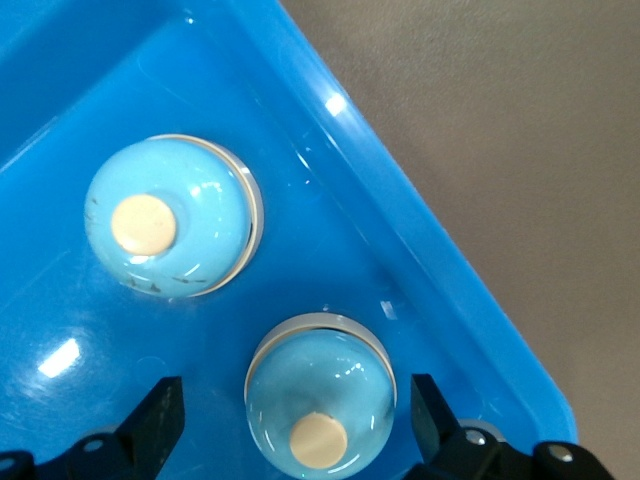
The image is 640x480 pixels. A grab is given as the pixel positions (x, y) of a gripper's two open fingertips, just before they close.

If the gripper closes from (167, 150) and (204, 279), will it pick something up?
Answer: No

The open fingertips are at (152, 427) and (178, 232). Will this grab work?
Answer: No

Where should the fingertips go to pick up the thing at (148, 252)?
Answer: [[158, 111], [213, 313]]

